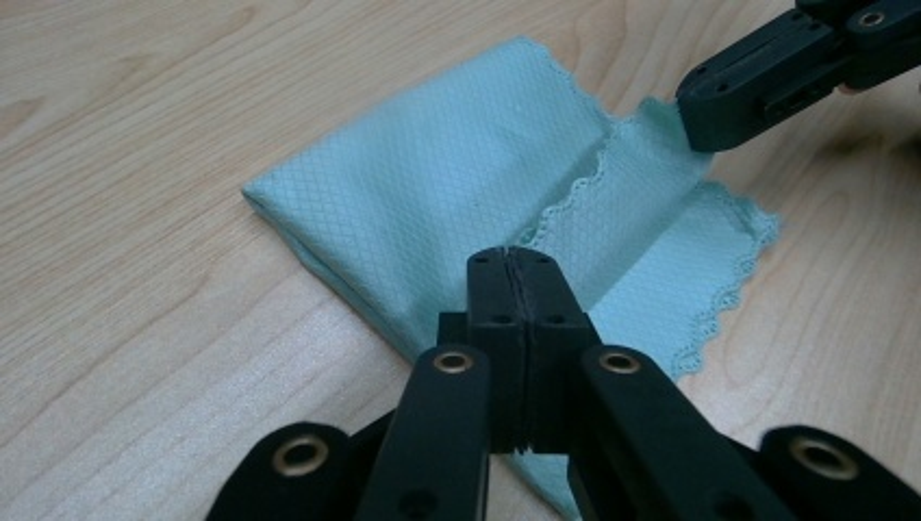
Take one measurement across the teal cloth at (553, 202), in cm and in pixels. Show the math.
Actual size ≈ 10.3 cm
Endpoints: (394, 347), (662, 105)
Size in pixels = sqrt((662 - 394)^2 + (347 - 105)^2) = 361 px
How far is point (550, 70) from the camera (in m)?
0.181
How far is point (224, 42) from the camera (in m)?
0.182
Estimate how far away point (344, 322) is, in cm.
12.9
